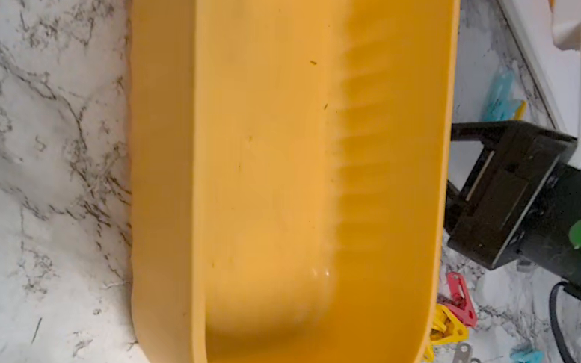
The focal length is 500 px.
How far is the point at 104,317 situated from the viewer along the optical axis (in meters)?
0.197

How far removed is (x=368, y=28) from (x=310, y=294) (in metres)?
0.139

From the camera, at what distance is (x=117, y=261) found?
203 mm

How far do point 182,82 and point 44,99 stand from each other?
6.0cm

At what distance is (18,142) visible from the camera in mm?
174

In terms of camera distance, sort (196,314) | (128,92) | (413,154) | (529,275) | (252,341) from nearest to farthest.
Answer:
(196,314)
(128,92)
(252,341)
(413,154)
(529,275)

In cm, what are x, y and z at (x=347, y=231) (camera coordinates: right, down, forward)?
(3.0, 2.9, 29.9)

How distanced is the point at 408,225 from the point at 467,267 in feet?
0.645

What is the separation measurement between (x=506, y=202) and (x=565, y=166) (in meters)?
0.030

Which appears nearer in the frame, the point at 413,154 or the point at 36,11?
the point at 36,11

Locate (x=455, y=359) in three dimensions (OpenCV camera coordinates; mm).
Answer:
(136, 143, 441)

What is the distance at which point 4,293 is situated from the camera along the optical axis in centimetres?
16.6

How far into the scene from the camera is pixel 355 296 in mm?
292

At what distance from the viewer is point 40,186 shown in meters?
0.179

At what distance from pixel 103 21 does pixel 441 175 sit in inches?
6.83

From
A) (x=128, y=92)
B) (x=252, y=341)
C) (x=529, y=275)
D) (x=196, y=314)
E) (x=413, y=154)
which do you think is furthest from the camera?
(x=529, y=275)

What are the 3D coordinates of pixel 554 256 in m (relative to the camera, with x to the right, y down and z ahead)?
(0.134, 0.040, 0.294)

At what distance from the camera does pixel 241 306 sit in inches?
9.94

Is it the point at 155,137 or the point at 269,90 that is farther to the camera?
the point at 269,90

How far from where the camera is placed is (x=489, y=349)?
0.491 m

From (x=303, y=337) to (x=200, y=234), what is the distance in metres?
0.147

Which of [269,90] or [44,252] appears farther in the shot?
[269,90]

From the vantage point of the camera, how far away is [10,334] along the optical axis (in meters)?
0.167
